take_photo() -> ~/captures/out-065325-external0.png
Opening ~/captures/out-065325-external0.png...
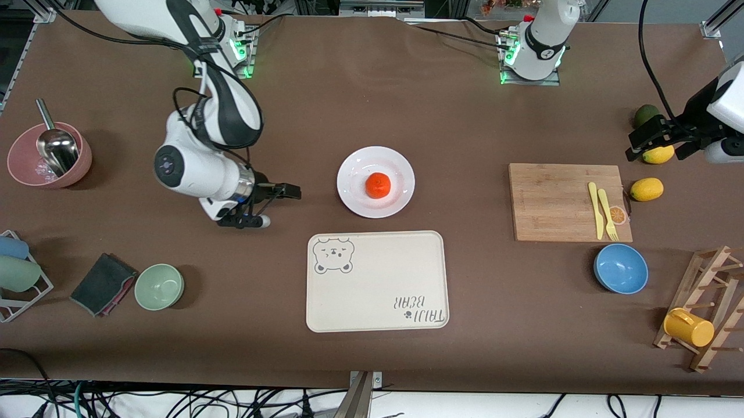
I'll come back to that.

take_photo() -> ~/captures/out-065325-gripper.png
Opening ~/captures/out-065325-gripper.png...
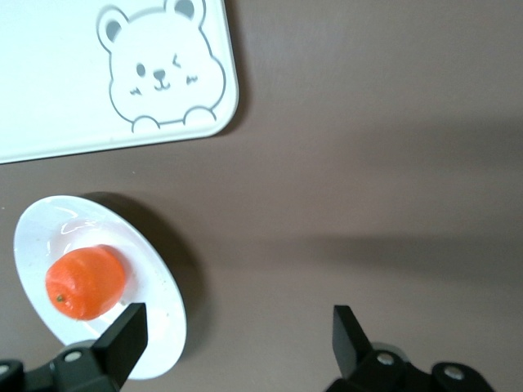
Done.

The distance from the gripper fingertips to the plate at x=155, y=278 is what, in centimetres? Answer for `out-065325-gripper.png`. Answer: Straight-line range from the fingertips to the plate at x=155, y=278: 20.1 cm.
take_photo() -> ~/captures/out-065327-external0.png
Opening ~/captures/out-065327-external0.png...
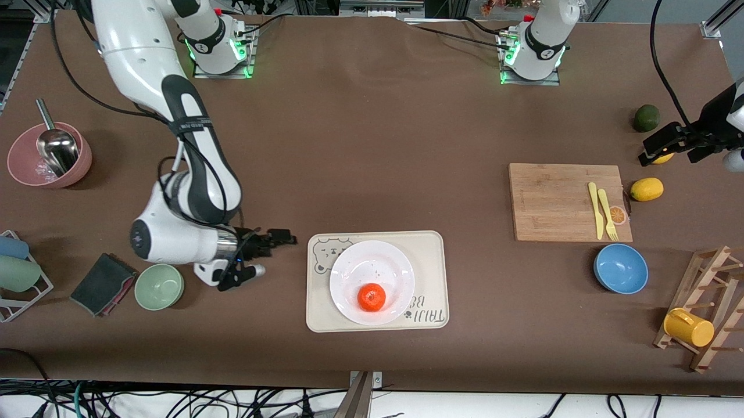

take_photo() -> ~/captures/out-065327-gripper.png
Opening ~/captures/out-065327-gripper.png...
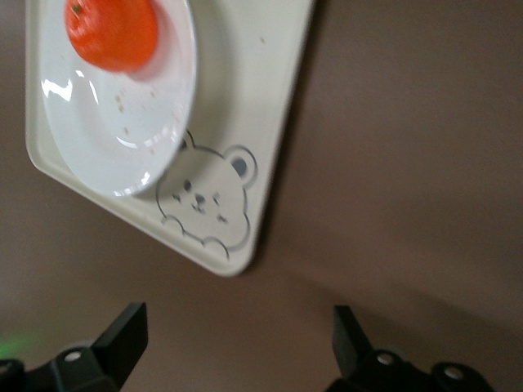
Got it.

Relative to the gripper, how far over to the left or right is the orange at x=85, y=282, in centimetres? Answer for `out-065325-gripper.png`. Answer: The sideways correction needed to align the end effector with the orange at x=85, y=282 is 15.9 cm left.
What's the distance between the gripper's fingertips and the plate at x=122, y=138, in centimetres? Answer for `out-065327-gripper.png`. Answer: From the end effector fingertips to the plate at x=122, y=138 it is 25.5 cm.
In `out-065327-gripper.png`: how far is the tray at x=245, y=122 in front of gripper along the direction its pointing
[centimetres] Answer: Projected onto the approach axis, the distance from the fingertips to the tray at x=245, y=122 comes to 10.5 cm.
